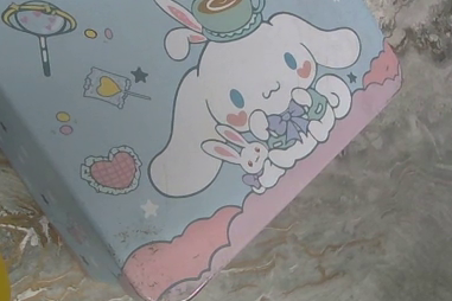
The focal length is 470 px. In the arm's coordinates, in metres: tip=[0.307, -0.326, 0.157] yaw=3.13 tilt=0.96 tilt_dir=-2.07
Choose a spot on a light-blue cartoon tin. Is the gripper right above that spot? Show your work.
Light-blue cartoon tin: at (178, 78)
Going straight down, the gripper lands at: (116, 273)
Offset right in the image ≈ 0.016 m
Offset up in the image ≈ 0.068 m
Image right, in the arm's axes = (cos(yaw), sin(yaw)) = (cos(3.13), sin(3.13)) = (-1.000, 0.012)
Image up, in the arm's axes = (-sin(yaw), cos(yaw)) = (-0.012, -1.000)
Move = offset right × image right + offset up × image up = 0.016 × (-1.000, 0.012) + 0.068 × (-0.012, -1.000) = (-0.017, -0.068) m
Goal = tip + move = (0.307, -0.326) + (-0.017, -0.068) = (0.290, -0.394) m
Distance to move = √((-0.017)² + (-0.068)²) = 0.070 m
Lined up (within 0.02 m)? 0.070 ≥ 0.02, so no
